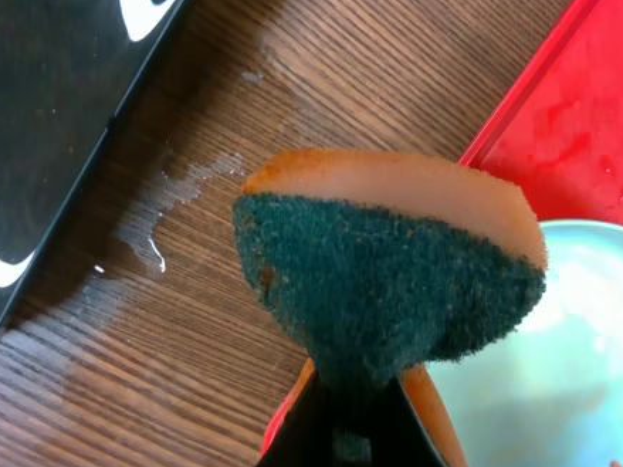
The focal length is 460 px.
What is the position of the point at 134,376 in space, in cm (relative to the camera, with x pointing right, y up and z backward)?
(-7.3, -5.9, -19.7)

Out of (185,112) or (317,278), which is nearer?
(317,278)

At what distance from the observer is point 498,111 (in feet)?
0.568

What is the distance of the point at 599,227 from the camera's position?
0.176m

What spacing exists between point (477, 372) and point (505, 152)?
0.100 m

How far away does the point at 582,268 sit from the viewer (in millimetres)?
191

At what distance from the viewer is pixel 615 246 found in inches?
7.22

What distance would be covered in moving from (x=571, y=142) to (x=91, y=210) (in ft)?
0.618

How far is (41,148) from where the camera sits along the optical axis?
168 millimetres

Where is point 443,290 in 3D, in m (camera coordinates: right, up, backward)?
(0.019, -0.008, -0.063)

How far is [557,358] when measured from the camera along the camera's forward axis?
0.205 m

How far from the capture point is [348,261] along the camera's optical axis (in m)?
0.064

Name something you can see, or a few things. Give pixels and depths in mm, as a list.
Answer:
- green-and-orange sponge (383, 271): 63 mm
- tilted plate (610, 342): 204 mm

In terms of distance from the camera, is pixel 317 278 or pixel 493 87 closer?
pixel 317 278

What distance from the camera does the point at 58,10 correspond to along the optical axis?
156 millimetres

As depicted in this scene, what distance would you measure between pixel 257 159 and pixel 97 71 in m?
0.060

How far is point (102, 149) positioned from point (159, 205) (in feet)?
0.088

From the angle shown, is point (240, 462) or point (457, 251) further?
point (240, 462)
